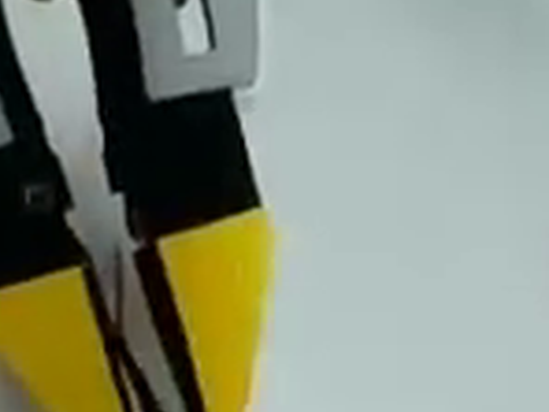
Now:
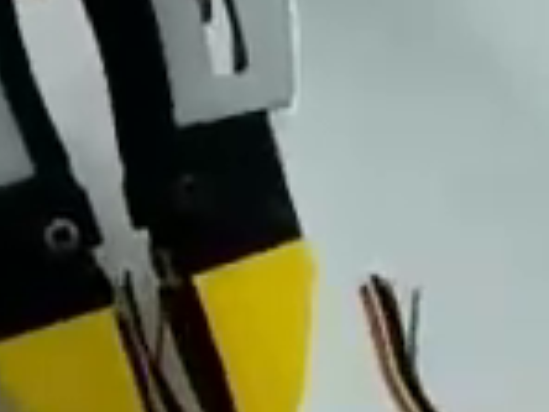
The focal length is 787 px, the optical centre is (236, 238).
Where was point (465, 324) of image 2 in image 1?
out of view
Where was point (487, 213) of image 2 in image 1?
out of view
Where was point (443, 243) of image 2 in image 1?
out of view
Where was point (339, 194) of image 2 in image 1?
[525, 166]
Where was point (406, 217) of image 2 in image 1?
out of view
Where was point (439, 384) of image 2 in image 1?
out of view
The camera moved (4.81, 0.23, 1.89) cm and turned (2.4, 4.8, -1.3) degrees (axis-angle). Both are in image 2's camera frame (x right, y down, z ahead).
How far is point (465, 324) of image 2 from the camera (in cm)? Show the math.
In image 1: out of view, so can't triangulate
Depth by eye ≈ 22.5 cm
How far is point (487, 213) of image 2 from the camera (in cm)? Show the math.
In image 1: out of view, so can't triangulate
Depth by eye ≈ 26.9 cm
